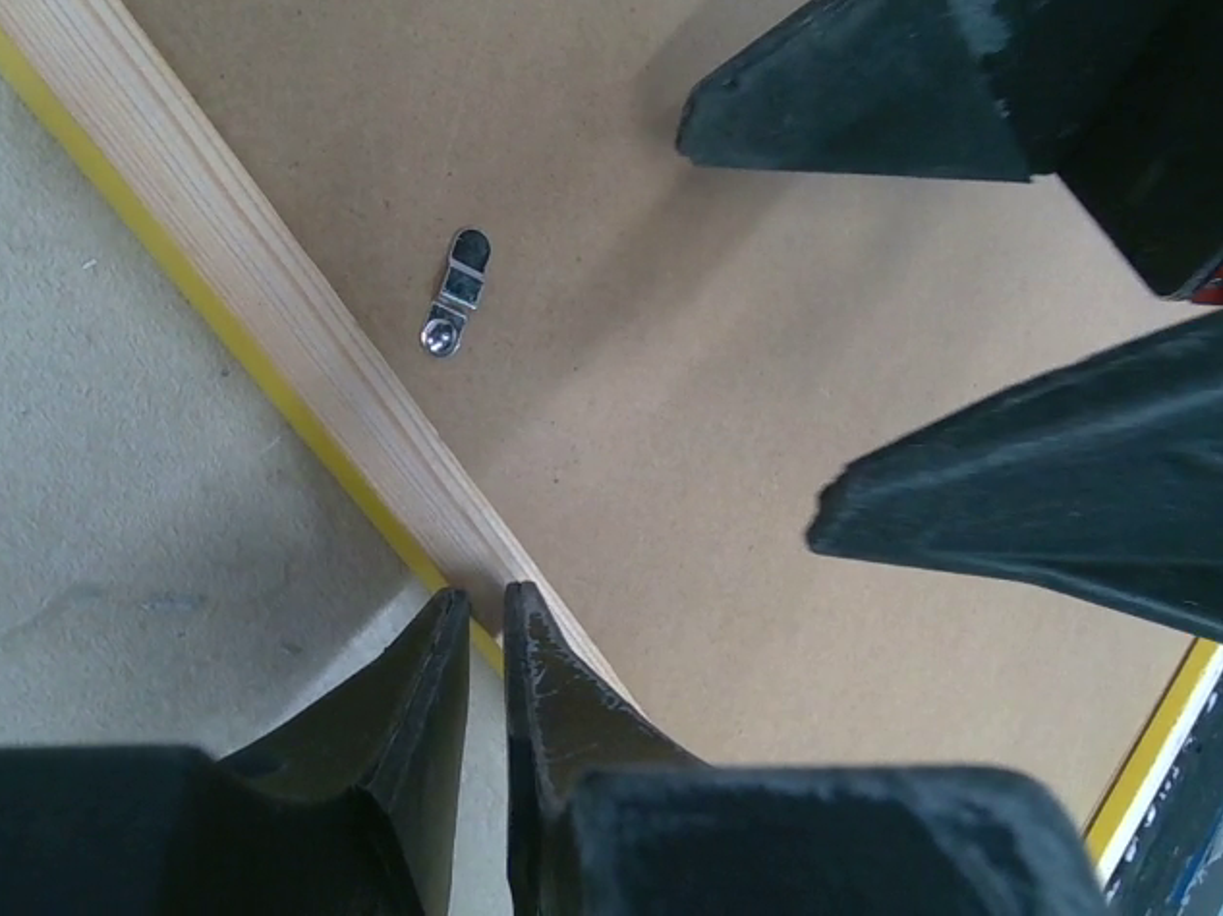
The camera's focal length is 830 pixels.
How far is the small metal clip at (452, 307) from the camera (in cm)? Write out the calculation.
True span ≈ 2.5 cm
Opposite edges: (435, 357), (480, 231)
Apparent span = √((480 - 435)² + (357 - 231)²) = 134 px
Depth = focal length · true span / apparent span = 830 · 2.5 / 134 = 15.5 cm
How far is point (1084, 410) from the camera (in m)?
0.080
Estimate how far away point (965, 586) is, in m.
0.266
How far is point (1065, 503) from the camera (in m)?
0.088
